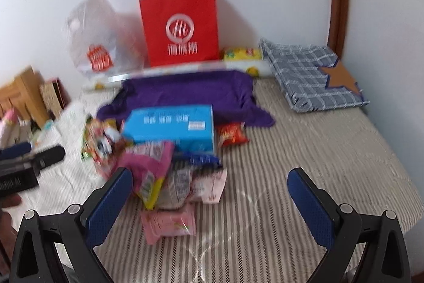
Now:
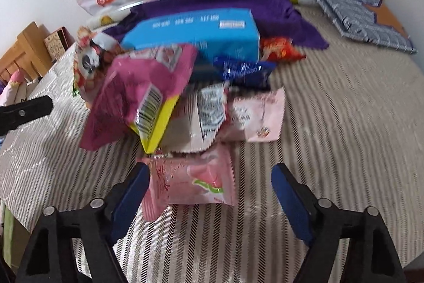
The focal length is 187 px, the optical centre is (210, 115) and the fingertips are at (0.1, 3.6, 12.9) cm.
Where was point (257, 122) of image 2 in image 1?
[209, 192]
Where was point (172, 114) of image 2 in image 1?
[161, 188]
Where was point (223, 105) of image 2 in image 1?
[189, 182]
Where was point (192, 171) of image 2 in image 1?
[173, 218]
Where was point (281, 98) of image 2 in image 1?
[224, 176]
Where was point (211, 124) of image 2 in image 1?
[182, 193]
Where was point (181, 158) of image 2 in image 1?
[166, 211]
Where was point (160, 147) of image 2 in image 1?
[154, 205]
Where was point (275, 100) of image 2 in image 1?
[221, 177]
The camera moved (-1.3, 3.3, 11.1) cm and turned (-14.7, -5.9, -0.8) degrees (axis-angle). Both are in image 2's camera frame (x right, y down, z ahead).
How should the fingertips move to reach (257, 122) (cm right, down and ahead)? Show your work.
Same point in image 1: (209, 192)
Lens distortion: small
Corrected for the turn = (209, 192) rotated by (14.7, 5.9, 0.8) degrees = (227, 141)
Shift in x = 227 − 257 = -30 px
Pixels from centre = 227 − 210 = 17 px
Depth = (focal length × move right − pixels from centre × move ahead) ÷ shift = (187 × (-1.3) − 17 × 11.1) ÷ (-30) = (-243.1 − 188.7) ÷ (-30) = -431.8 ÷ (-30) = 14.4 cm
Right of the camera = (x − centre x) × depth ÷ focal length = (257 − 210) × 14.4 ÷ 187 = 3.6 cm
Down from the camera = (y − centre y) × depth ÷ focal length = (122 − 115) × 14.4 ÷ 187 = 0.5 cm
From the fingertips = (right, down, depth) − fingertips = (3.6, 0.5, 14.4) − (0.1, 3.6, 12.9) = (3.5, -3.1, 1.5) cm
Would the fingertips close on that exact spot? no
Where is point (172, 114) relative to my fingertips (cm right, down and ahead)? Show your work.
Same point in image 1: (161, 188)
Lens distortion: too large to triangulate
Depth by eye ≈ 14.7 cm
Right of the camera = (x − centre x) × depth ÷ focal length = (172 − 210) × 14.7 ÷ 187 = -3.0 cm
Down from the camera = (y − centre y) × depth ÷ focal length = (114 − 115) × 14.7 ÷ 187 = -0.1 cm
From the fingertips = (right, down, depth) − fingertips = (-3.0, -0.1, 14.7) − (0.1, 3.6, 12.9) = (-3.1, -3.7, 1.8) cm
Would the fingertips close on that exact spot? no
